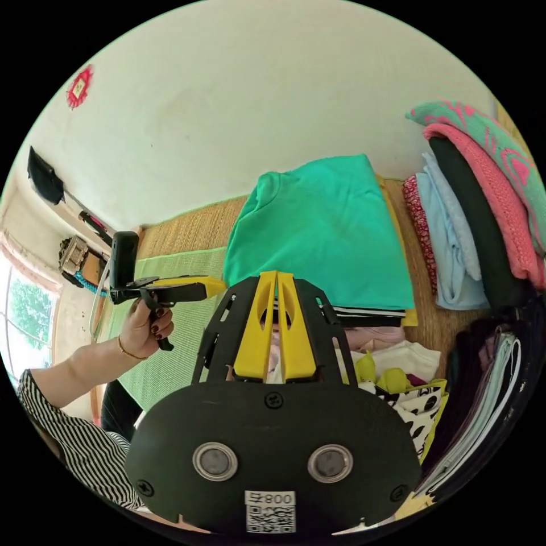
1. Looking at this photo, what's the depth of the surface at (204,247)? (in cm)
About 75.5 cm from the camera.
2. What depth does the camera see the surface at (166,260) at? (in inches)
31.8 in.
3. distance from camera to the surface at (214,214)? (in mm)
About 847 mm from the camera.
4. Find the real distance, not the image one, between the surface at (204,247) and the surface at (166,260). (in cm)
Somewhere around 28.5 cm.
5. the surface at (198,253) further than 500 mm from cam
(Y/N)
Y
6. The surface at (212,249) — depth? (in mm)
It's 742 mm away.
